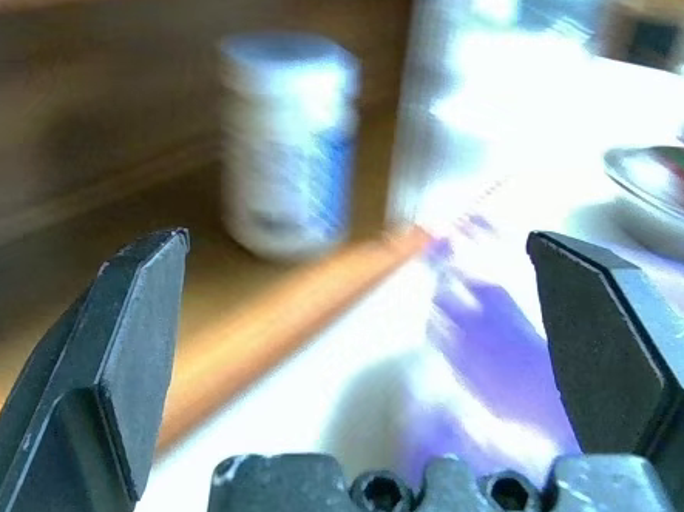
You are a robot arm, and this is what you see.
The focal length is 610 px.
Seen from the camera, the point at (260, 256) lies at a depth of 31.9 centimetres.
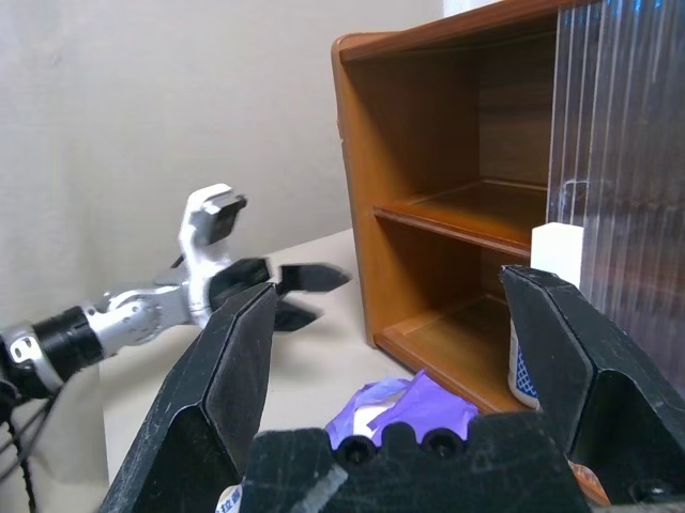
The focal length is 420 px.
Seen from the camera, the point at (33, 22) lies at a depth of 63.7 centimetres.
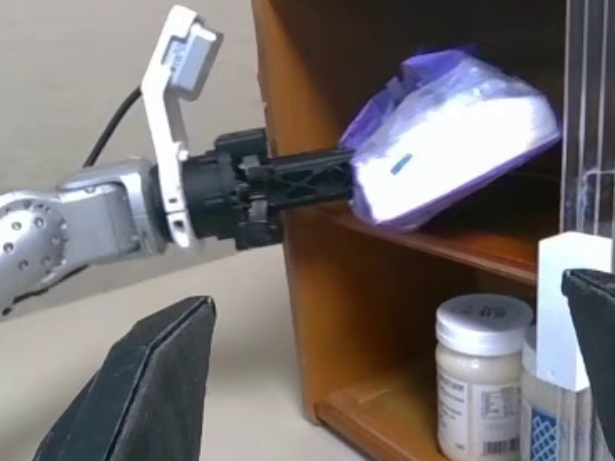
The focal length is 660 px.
Seen from the camera, the point at (299, 206) lies at a depth of 35.9 centimetres.
